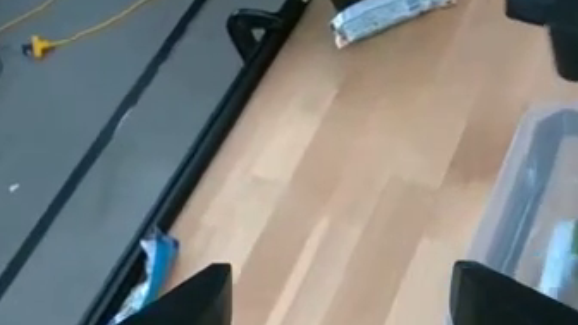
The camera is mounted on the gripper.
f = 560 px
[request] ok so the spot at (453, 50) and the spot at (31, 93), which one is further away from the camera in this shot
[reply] spot at (31, 93)
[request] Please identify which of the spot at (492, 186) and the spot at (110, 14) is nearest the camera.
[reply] spot at (492, 186)
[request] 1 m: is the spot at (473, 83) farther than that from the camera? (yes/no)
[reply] no
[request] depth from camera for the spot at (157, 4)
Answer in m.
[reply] 2.64
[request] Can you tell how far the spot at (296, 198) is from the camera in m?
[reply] 0.53
